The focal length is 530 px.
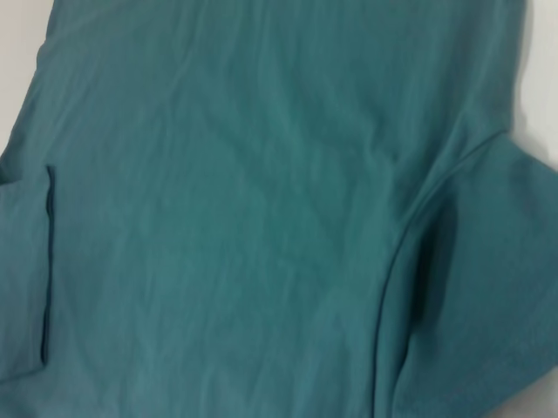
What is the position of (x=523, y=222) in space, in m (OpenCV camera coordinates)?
(0.095, 0.005, 0.211)

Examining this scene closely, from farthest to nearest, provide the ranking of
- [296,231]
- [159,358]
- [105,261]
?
[105,261] > [159,358] > [296,231]

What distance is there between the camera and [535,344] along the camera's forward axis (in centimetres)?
19.9

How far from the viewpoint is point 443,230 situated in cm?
23.0

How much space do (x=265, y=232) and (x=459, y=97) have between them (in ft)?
0.41

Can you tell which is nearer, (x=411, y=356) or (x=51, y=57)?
(x=411, y=356)

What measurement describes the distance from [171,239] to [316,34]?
161 mm

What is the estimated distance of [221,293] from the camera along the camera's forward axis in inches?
12.14

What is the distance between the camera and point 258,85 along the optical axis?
13.27 inches

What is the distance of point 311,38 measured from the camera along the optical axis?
1.037ft

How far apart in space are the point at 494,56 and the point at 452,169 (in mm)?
55

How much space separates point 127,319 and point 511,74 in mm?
275

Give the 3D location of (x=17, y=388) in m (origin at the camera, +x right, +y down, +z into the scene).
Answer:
(-0.214, 0.142, 0.426)

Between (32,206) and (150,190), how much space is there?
0.17 m

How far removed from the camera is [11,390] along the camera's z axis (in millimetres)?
430

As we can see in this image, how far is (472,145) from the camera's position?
0.23 metres

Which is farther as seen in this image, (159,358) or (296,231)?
(159,358)

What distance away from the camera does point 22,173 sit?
0.53m

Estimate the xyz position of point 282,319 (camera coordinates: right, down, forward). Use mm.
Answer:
(-1, 56, 273)

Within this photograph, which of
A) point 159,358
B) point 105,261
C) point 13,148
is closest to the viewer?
point 159,358

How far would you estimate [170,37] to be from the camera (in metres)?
0.42

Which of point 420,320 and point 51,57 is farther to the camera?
point 51,57

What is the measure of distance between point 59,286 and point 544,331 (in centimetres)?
36.1
